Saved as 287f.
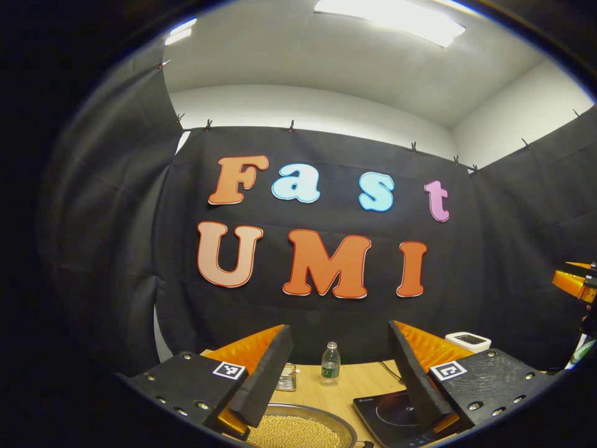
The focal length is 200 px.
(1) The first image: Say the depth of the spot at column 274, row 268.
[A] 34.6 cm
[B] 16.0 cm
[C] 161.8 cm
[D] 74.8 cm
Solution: D
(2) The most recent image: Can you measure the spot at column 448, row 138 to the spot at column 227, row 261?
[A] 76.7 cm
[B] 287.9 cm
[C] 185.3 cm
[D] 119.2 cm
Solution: B
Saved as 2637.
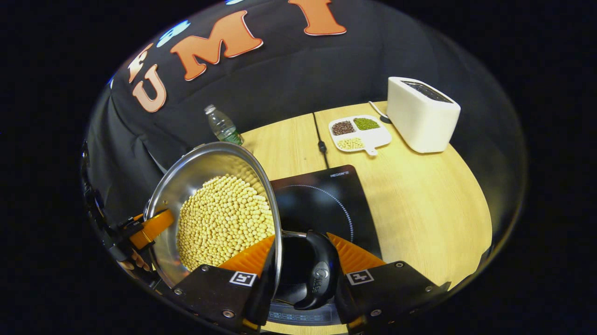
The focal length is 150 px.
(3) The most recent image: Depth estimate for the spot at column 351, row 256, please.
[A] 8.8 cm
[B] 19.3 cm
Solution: A
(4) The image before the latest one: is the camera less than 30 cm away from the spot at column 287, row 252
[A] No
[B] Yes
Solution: A
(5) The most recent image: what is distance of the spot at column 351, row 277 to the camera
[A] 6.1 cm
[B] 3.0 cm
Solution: A
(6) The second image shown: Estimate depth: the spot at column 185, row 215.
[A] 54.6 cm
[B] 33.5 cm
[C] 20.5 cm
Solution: C
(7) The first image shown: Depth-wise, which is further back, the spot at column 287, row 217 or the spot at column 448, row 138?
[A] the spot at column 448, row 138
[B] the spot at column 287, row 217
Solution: A
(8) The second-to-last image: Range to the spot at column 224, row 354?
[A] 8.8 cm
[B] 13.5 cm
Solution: A
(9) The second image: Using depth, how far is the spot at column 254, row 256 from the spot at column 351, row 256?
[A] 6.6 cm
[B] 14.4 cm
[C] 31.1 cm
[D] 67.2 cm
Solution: A
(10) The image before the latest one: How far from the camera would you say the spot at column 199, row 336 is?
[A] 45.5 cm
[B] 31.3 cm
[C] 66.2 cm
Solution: C
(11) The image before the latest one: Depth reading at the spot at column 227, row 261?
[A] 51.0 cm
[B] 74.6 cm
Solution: B
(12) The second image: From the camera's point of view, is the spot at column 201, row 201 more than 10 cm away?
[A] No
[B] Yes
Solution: B
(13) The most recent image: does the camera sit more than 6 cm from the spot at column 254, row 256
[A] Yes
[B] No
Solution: A
